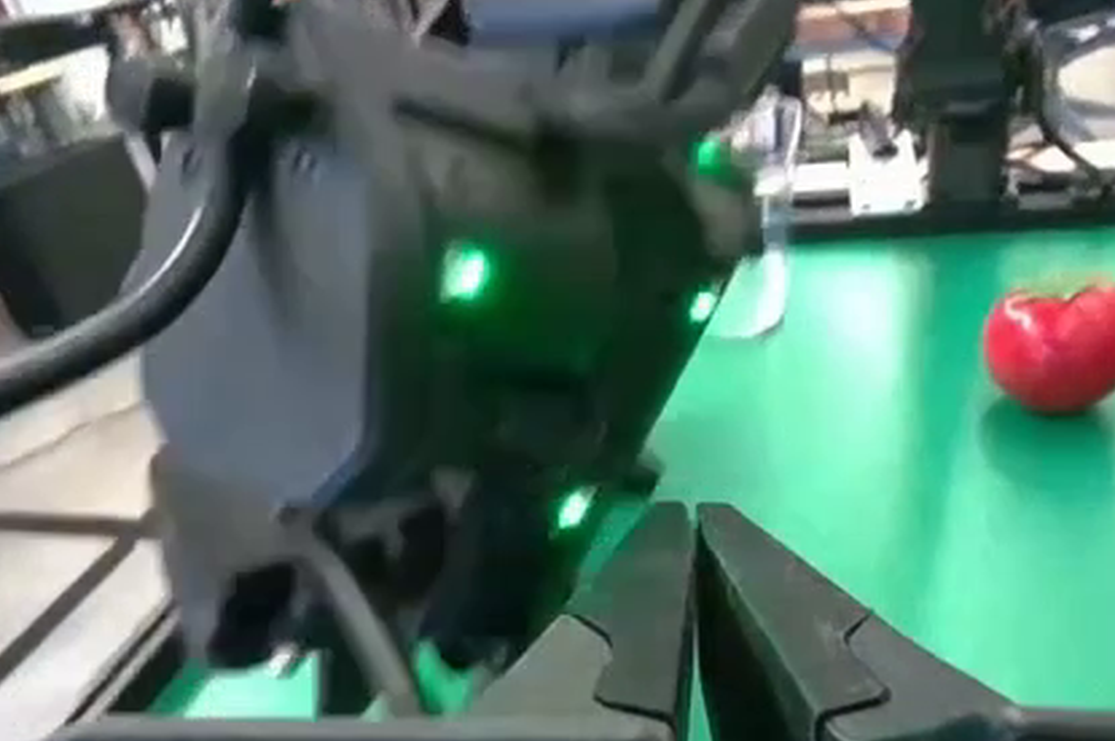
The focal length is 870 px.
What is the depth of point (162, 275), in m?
0.13
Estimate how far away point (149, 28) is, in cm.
383.0
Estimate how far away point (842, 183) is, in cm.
69.6
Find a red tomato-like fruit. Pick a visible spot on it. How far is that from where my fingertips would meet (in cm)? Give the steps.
Where the fingertips would meet: pixel (699, 550), depth ≈ 11.0 cm
Red tomato-like fruit: pixel (1062, 339), depth ≈ 39.4 cm
Ahead = object depth - fingertip depth = 39.4 - 11.0 = 28.4 cm
Right of the fingertips ≈ 19.1 cm
Down from the fingertips ≈ -4.6 cm
Straight-line distance = √(ahead² + right² + down²) = √(28.4² + 19.1² + (-4.6)²) = 34.5 cm
